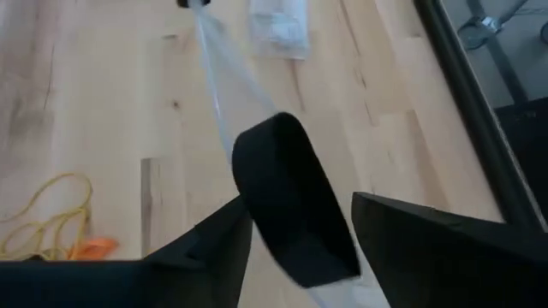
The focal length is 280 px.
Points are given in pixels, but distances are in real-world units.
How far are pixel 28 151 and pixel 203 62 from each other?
0.202 meters

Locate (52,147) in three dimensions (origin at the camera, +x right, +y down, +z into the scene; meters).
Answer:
(-0.229, -0.008, 0.282)

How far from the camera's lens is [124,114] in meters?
0.299

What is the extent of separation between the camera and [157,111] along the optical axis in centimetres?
30.1

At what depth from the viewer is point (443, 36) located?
1.109 feet

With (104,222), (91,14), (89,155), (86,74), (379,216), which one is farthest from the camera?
(91,14)

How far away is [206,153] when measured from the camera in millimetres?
289

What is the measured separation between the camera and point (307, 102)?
0.315 meters

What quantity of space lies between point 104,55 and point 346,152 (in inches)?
11.79

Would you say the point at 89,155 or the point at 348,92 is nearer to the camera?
the point at 89,155

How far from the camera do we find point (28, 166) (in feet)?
0.901

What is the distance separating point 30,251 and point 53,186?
0.061 meters

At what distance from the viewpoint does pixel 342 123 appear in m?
0.308

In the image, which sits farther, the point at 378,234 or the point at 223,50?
the point at 223,50

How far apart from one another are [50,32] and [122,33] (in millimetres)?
84

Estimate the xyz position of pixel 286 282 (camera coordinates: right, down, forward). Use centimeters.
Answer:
(1.0, 11.6, 25.2)

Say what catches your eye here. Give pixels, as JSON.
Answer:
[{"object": "wide black band", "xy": [294, 201]}]

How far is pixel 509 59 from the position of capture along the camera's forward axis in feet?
4.106
